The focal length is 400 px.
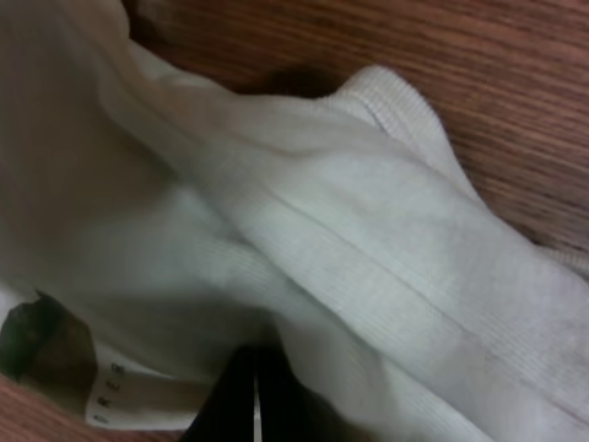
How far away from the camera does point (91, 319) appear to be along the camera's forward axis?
10.6 cm

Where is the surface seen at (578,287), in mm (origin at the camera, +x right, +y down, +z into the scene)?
(63, 15, 93)

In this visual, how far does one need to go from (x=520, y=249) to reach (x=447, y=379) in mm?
33

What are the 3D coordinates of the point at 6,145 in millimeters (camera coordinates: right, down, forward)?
(-76, -20, 99)

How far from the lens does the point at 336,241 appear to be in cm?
8.9

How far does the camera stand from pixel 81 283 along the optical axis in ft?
0.329

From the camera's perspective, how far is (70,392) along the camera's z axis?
4.38 inches

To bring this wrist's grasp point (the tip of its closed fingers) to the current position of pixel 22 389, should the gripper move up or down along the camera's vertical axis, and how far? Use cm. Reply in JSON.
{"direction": "down", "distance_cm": 2.0}

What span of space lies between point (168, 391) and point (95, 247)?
0.145 feet

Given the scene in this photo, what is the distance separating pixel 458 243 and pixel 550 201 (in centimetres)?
2.7

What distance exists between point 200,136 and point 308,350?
0.055 meters

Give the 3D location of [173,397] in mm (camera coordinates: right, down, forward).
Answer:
(-33, 48, 106)

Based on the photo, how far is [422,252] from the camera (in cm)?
9.0

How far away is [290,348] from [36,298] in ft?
0.249

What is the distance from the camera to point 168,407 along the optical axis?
0.347 ft

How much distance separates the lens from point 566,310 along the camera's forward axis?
9.2cm

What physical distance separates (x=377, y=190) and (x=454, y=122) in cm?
2.9

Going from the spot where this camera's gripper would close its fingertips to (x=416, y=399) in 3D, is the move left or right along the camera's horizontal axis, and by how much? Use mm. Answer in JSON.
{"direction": "right", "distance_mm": 35}

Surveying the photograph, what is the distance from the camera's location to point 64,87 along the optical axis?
0.319 feet

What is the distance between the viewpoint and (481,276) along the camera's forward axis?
0.091 meters

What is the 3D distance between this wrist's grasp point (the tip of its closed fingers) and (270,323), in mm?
10

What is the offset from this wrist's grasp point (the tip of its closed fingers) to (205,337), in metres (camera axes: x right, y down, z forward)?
(-0.015, -0.005, 0.004)
